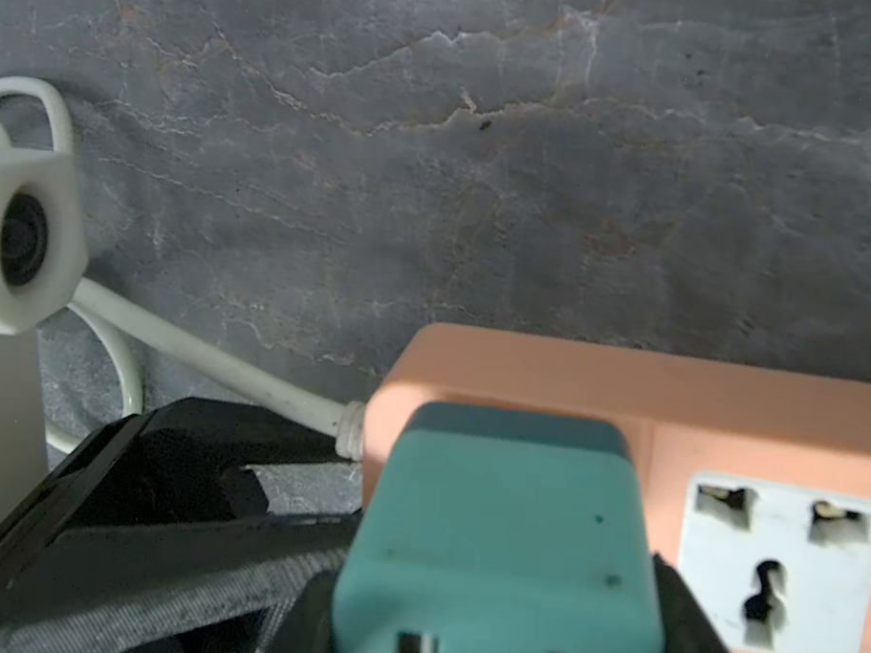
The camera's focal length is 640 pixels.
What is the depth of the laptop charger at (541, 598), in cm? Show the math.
Physical span ≈ 3.9 cm
Edges: (341, 570), (661, 615)
Span in the image = sqrt((661 - 341)^2 + (615 - 570)^2) = 323 px
Depth = focal length * physical span / span in the image = 640 * 3.9 / 323 = 7.7 cm
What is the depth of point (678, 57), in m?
0.161
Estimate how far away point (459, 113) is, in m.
0.190
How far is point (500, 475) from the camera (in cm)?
9.7
